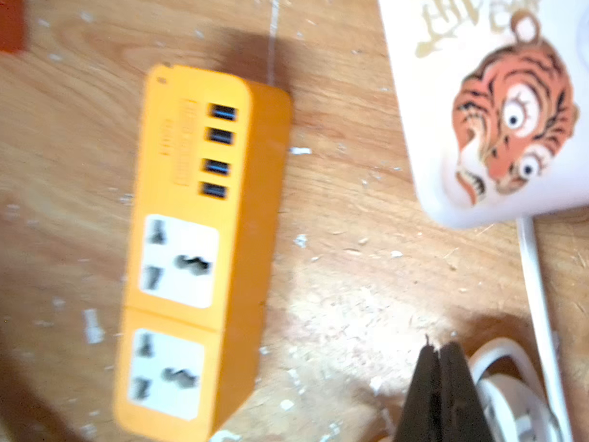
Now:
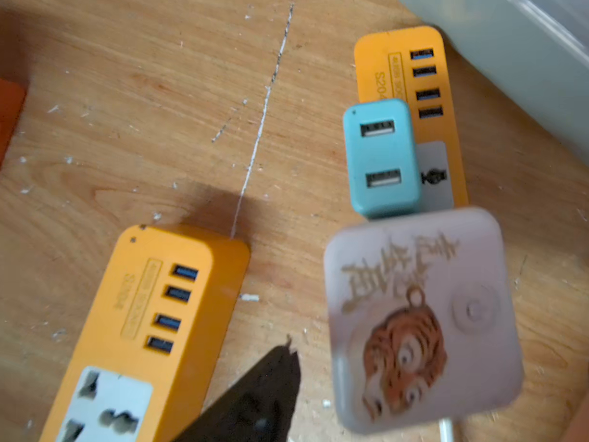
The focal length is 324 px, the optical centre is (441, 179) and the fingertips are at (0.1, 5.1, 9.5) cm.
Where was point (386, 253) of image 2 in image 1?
out of view
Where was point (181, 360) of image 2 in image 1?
[240, 207]
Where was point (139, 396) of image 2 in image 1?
[206, 241]
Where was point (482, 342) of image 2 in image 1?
out of view
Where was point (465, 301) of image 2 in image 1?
out of view
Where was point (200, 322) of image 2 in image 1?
[250, 167]
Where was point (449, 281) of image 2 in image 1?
out of view
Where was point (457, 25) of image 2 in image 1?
out of view
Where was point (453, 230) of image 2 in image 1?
out of view
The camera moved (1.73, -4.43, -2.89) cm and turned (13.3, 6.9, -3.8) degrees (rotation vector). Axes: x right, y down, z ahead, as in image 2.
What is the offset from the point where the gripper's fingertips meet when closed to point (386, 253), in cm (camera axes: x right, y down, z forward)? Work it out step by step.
Same point in image 1: out of view, so can't triangulate
Estimated depth ≈ 10.0 cm
Right of the camera ≈ -1.7 cm
Down from the camera ≈ 2.1 cm
From the fingertips = (right, down, depth) − fingertips = (-1.7, 2.1, 10.0) − (0.1, 5.1, 9.5) = (-1.8, -3.0, 0.5) cm
Between the fingers? no
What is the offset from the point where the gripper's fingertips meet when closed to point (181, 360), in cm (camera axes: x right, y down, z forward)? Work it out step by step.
Same point in image 1: (240, 207)
Lens distortion: small, but non-square pixels can throw off triangulation
Estimated depth ≈ 15.2 cm
Right of the camera ≈ -12.2 cm
Down from the camera ≈ 8.0 cm
From the fingertips = (right, down, depth) − fingertips = (-12.2, 8.0, 15.2) − (0.1, 5.1, 9.5) = (-12.3, 2.9, 5.7) cm
Between the fingers? no
